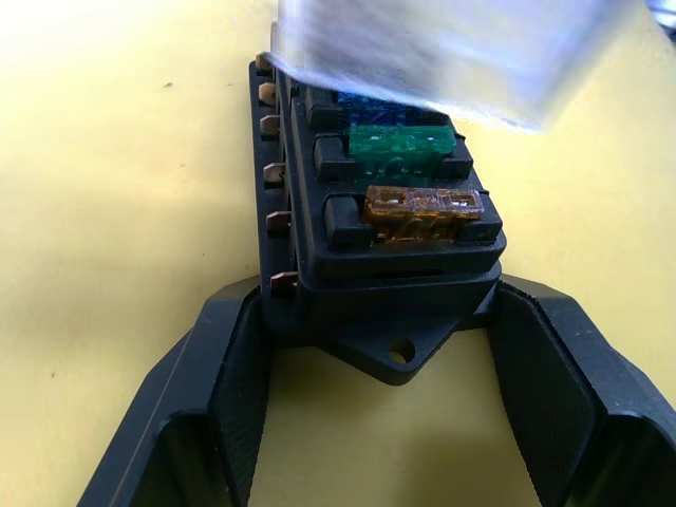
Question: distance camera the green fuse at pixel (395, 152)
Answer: approx. 7.7 cm

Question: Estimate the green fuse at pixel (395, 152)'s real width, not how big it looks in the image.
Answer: approx. 1.0 cm

